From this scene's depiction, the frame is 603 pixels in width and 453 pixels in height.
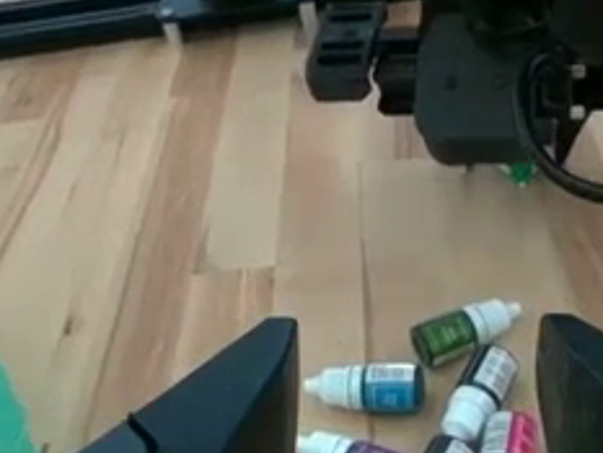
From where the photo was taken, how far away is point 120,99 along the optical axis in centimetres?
59.7

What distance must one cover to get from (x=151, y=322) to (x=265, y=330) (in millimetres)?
319

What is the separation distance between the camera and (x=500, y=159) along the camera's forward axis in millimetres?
324

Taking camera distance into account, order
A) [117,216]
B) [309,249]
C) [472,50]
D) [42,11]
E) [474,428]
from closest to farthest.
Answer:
[474,428] → [472,50] → [309,249] → [117,216] → [42,11]

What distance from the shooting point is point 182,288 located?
42.6cm

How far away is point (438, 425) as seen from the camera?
0.331 metres

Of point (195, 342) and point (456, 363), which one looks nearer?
point (456, 363)

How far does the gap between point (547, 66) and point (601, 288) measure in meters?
0.114

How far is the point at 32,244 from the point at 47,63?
235 mm

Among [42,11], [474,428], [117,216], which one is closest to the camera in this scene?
[474,428]

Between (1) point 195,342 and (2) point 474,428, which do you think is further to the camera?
(1) point 195,342

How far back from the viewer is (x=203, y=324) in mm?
403

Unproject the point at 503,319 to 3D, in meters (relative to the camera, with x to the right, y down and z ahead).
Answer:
(0.086, 0.040, 0.353)

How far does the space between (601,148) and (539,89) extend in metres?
0.159

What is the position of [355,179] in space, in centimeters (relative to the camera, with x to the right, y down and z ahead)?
(3.1, -2.6, 47.2)

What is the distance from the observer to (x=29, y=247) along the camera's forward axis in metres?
0.478

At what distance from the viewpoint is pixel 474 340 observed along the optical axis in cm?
35.0

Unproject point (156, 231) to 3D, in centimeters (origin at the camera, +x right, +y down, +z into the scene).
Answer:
(-7.9, 0.3, 46.8)

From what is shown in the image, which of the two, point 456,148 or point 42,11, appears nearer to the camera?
point 456,148

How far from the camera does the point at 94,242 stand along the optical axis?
0.471 m

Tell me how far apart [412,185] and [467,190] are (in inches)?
1.21

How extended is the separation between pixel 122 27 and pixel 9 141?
146mm

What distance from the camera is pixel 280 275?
42.1cm
